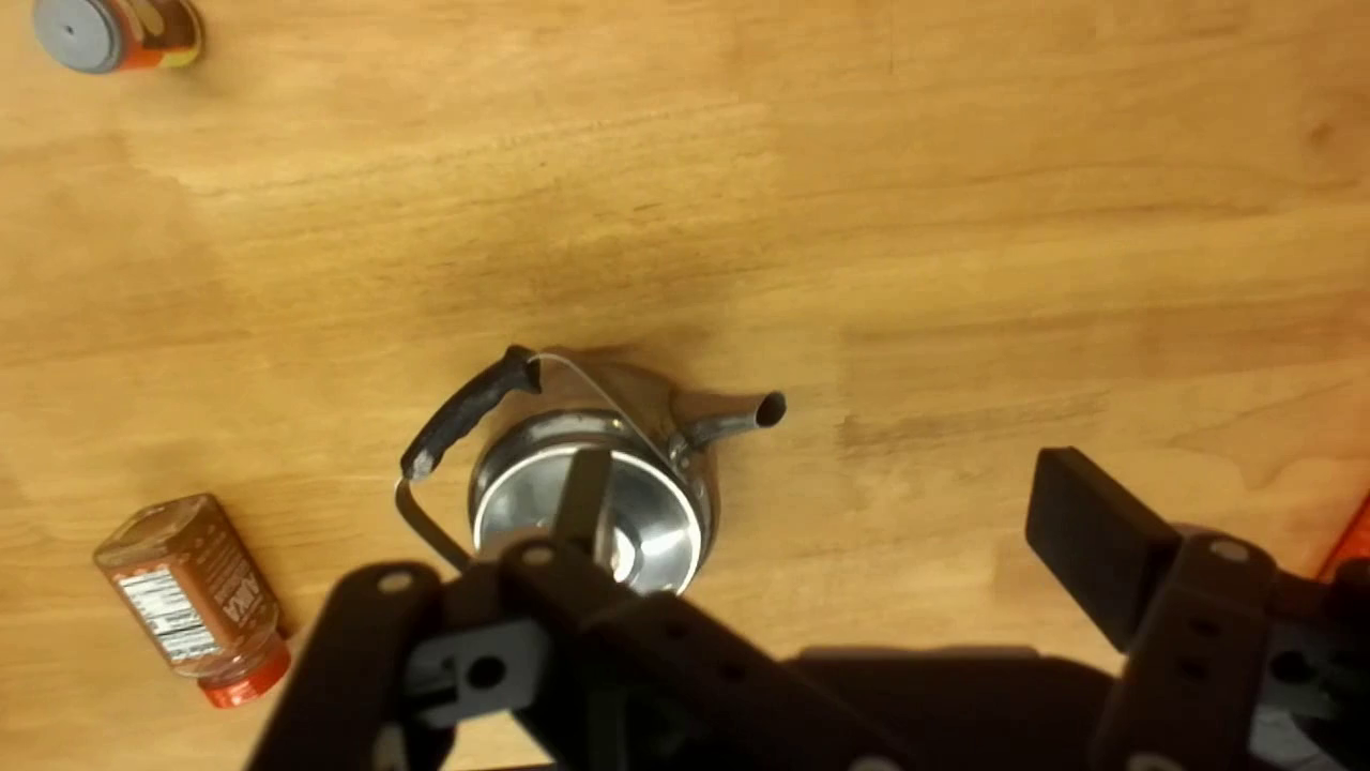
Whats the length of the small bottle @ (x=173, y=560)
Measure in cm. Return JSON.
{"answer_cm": 11.2}
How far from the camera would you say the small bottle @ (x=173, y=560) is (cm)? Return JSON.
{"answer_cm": 37.6}
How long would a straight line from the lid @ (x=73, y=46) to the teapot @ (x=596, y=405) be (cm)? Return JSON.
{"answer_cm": 21.7}
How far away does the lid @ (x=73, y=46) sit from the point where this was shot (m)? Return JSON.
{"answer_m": 0.265}
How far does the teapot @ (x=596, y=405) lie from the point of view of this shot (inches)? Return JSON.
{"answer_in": 12.8}
